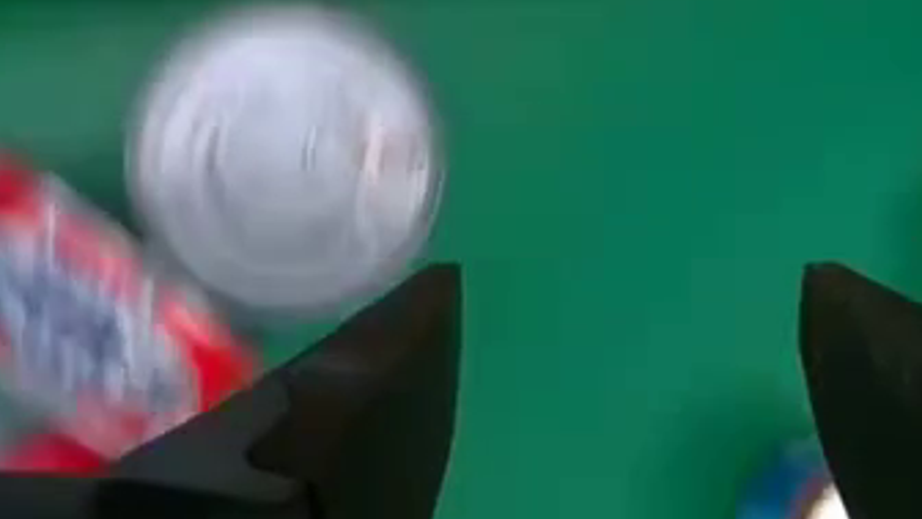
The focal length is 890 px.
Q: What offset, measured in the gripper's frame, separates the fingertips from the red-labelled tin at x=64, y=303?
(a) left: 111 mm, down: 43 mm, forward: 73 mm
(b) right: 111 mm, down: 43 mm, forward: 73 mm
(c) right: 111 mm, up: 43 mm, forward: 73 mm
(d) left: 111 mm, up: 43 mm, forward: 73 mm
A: (a) left: 111 mm, down: 43 mm, forward: 73 mm
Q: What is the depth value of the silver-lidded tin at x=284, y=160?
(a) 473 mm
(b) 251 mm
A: (b) 251 mm
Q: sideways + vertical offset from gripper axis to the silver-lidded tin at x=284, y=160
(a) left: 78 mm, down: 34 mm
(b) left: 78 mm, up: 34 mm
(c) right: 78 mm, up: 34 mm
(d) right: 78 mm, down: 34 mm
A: (a) left: 78 mm, down: 34 mm
